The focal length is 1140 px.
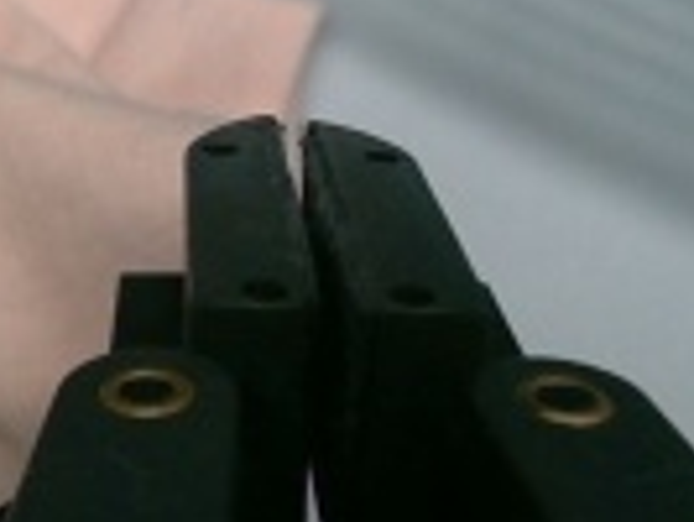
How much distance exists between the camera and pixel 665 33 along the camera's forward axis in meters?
0.191

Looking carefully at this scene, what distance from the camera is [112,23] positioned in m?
0.184

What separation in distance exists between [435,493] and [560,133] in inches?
4.37

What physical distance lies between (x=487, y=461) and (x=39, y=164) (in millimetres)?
80

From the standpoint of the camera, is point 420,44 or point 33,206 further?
point 420,44

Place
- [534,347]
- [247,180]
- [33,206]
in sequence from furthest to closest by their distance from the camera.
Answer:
1. [534,347]
2. [33,206]
3. [247,180]

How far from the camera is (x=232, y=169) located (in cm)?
9.7

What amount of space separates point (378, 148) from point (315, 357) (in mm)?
26

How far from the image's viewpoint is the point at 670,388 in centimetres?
16.5

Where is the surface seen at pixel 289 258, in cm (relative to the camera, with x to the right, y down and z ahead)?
(-0.4, 0.0, 8.4)

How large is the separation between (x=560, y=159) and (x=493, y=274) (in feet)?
0.075

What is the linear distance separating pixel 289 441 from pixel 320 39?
0.116 m

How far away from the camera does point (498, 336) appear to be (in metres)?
0.080

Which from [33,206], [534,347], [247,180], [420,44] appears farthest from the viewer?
[420,44]

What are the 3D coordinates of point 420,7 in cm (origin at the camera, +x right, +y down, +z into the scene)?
(1.2, -4.2, 19.0)

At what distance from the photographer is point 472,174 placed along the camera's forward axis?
0.177 m

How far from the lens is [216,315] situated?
0.078 metres

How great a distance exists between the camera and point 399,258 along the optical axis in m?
0.084

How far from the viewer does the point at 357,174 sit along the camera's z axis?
0.319ft

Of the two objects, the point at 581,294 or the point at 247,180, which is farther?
the point at 581,294

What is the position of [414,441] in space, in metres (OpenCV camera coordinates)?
(0.004, 0.012, 0.079)

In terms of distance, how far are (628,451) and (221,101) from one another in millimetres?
120

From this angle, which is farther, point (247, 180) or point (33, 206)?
point (33, 206)
